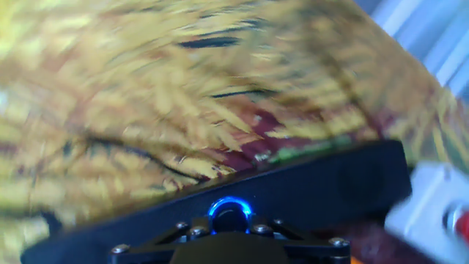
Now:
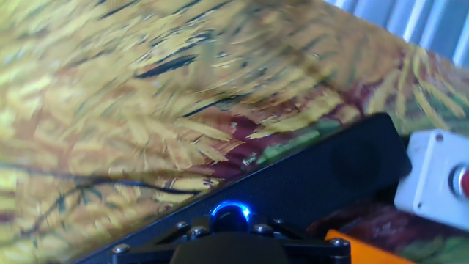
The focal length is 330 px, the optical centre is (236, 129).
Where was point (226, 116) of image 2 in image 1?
[253, 107]
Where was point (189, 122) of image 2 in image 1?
[214, 104]
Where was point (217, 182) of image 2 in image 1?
[225, 171]
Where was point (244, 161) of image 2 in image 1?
[257, 156]
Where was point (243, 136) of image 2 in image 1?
[262, 132]
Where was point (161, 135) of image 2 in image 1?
[184, 109]
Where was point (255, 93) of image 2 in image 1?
[286, 93]
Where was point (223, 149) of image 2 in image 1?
[241, 140]
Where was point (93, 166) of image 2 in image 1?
[109, 121]
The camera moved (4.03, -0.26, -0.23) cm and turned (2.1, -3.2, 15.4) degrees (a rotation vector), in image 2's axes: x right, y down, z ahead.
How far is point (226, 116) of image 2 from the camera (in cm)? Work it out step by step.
In image 1: (253, 107)
Lens distortion: small
With the camera's turn undone = (253, 107) rotated by (-2.1, 3.2, -15.4) degrees = (266, 113)
Disparity in x = 266 - 226 = 40 px
Pixels from centre = 266 - 236 = 30 px
Depth = (focal length * move right - pixels from centre * move ahead) / disparity = (330 * 4.03 - 30 * (-0.23)) / 40 = (1329.9 - (-6.9)) / 40 = 1336.8 / 40 = 33.4 cm
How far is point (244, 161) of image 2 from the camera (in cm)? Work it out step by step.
In image 1: (257, 156)
Lens distortion: small
With the camera's turn undone = (257, 156) rotated by (-2.1, 3.2, -15.4) degrees = (284, 159)
Disparity in x = 284 - 244 = 40 px
Pixels from centre = 284 - 236 = 48 px
Depth = (focal length * move right - pixels from centre * move ahead) / disparity = (330 * 4.03 - 48 * (-0.23)) / 40 = (1329.9 - (-11.04)) / 40 = 1340.94 / 40 = 33.5 cm
